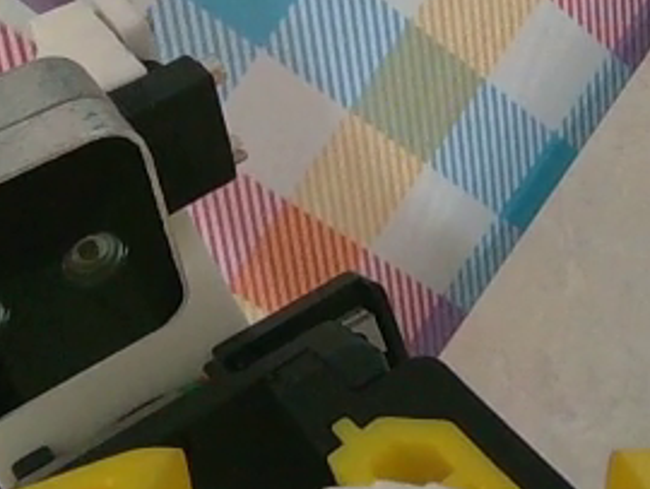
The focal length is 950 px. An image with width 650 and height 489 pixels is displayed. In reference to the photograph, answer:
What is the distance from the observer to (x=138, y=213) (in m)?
0.136

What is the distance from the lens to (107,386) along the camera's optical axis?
0.169 m

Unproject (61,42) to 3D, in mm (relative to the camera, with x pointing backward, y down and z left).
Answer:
(-157, -34, 44)

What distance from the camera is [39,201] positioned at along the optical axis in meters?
0.126

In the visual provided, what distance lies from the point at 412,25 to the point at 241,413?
0.620 metres

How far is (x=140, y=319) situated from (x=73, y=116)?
0.037 m

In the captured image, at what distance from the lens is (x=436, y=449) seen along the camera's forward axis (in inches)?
5.79

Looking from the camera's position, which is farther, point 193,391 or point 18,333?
point 193,391

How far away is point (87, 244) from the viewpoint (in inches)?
5.31

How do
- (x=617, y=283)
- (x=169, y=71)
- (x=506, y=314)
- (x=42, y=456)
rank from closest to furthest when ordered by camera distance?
(x=169, y=71), (x=42, y=456), (x=617, y=283), (x=506, y=314)

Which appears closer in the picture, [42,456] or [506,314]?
[42,456]

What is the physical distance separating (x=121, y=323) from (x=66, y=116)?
0.036 m

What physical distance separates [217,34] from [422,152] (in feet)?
0.655

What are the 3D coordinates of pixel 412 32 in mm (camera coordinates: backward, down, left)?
(-747, -171, -71)

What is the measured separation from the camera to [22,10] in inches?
25.95

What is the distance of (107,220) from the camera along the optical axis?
0.134 meters

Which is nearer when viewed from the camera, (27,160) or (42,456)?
(27,160)

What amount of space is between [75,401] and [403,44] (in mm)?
621

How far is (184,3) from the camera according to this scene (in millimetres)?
687

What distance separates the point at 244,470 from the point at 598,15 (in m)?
0.716

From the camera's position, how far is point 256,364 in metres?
0.171

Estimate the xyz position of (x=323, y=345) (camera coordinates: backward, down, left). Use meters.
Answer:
(-0.170, 0.017, 0.000)

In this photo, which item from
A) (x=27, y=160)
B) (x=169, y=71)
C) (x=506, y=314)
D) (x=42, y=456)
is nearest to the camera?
(x=27, y=160)
